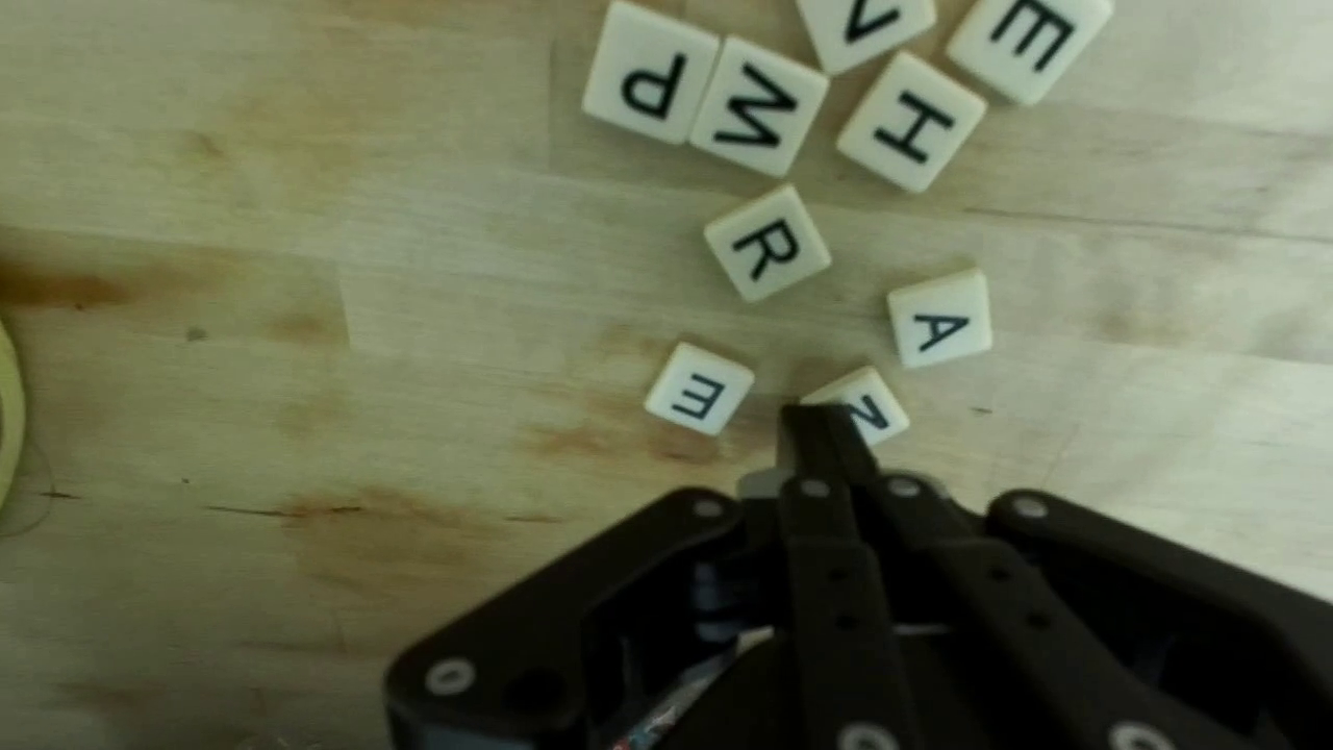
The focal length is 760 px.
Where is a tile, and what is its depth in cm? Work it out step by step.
Position in the image: (654, 58)
Opposite edges: (596, 55), (704, 91)
Size in the image = √((704 − 596)² + (91 − 55)²) = 114 px
Physical size ≈ 1.9 cm
Distance = focal length × physical size / size in the image = 760 × 1.9 / 114 = 12.7 cm
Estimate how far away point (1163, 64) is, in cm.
12.9
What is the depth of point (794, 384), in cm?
17.1
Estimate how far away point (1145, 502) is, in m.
0.192
